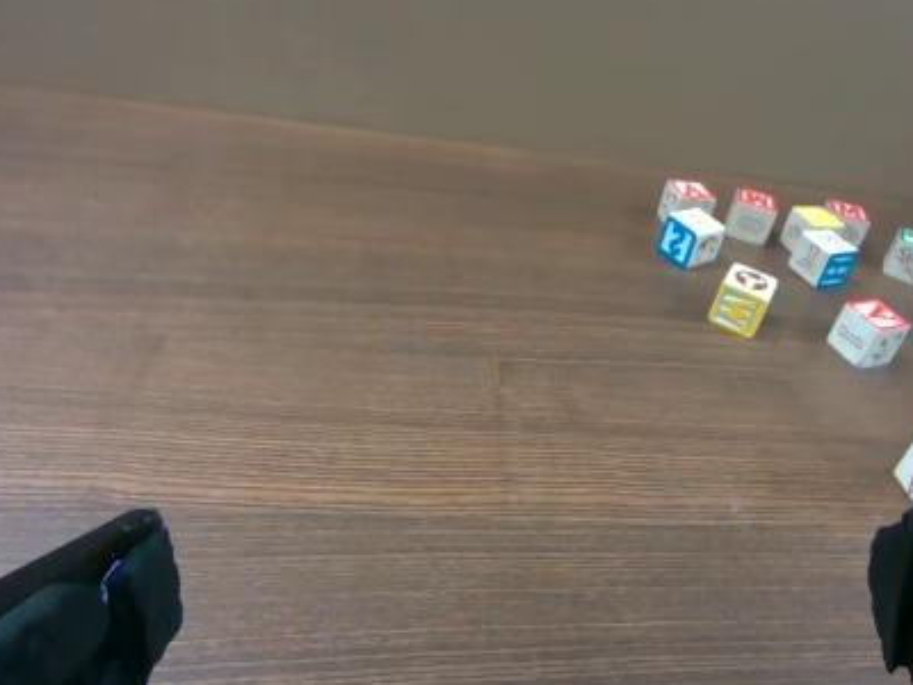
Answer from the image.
[request] how far forward along the tool axis is the cube at x=747, y=293 relative to the finger tips
[millimeters]
[reply] In the gripper's forward direction, the gap from the tips to the cube at x=747, y=293 measures 327 millimetres.
[request] to reach the cube at x=747, y=293 do the jaws go right? (Y/N)
[reply] Y
